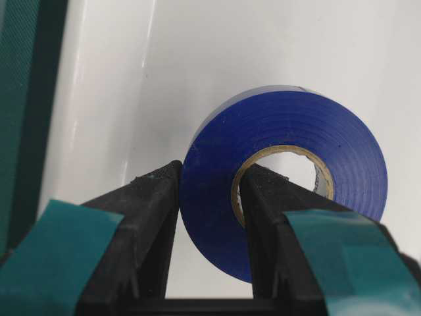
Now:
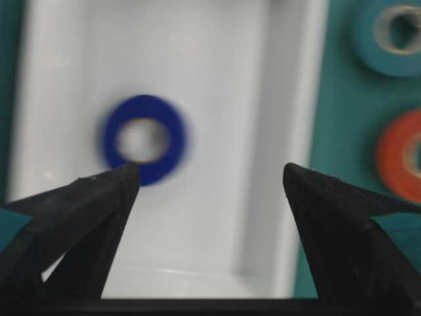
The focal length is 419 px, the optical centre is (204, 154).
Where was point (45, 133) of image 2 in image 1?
[108, 113]
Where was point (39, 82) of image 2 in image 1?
[111, 22]
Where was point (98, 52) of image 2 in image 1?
out of view
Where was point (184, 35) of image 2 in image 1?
out of view
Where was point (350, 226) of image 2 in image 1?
on the gripper
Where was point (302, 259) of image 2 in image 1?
out of view
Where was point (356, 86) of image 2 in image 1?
out of view
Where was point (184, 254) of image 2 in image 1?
out of view
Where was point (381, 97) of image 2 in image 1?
out of view
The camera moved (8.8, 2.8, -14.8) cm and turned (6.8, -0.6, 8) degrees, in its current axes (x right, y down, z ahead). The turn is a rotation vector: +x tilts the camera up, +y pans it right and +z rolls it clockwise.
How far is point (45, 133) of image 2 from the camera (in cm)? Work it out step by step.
Same point in image 1: (108, 113)
Lens distortion: small
Corrected for the turn = (108, 113) rotated by (-6.8, 0.6, -8) degrees = (112, 176)
Shift in x = 112 - 45 = 67 px
Pixels from centre = 112 - 204 = -92 px
Depth = (focal length * move right - pixels from centre * move ahead) / shift = (419 * 8.8 - (-92) * (-14.8)) / 67 = (3687.2 - 1361.6) / 67 = 2325.6 / 67 = 34.7 cm
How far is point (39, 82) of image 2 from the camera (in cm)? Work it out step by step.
Same point in image 1: (111, 22)
Lens distortion: small
Corrected for the turn = (111, 22) rotated by (-6.8, 0.6, -8) degrees = (105, 88)
Shift in x = 105 - 39 = 66 px
Pixels from centre = 105 - 204 = -99 px
Depth = (focal length * move right - pixels from centre * move ahead) / shift = (419 * 8.8 - (-99) * (-14.8)) / 66 = (3687.2 - 1465.2) / 66 = 2222 / 66 = 33.7 cm
